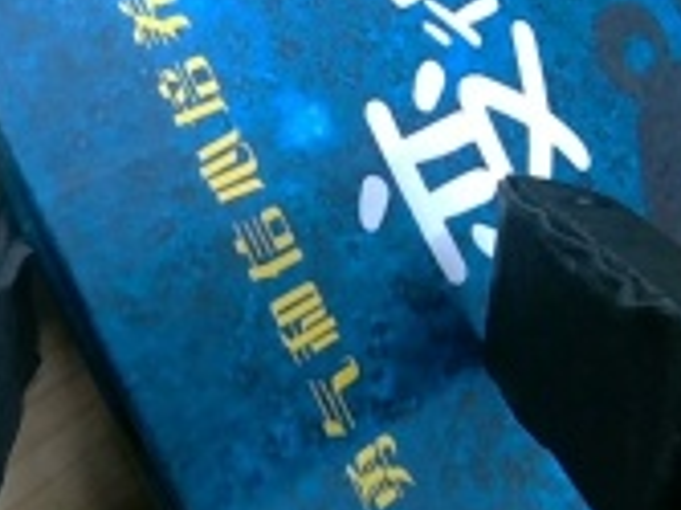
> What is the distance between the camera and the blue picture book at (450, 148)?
11.5cm
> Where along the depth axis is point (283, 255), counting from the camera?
9.6cm
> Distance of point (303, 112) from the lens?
10.1cm
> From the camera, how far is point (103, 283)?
8.4cm
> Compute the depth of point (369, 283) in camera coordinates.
10.1cm
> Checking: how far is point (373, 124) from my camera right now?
10.6cm
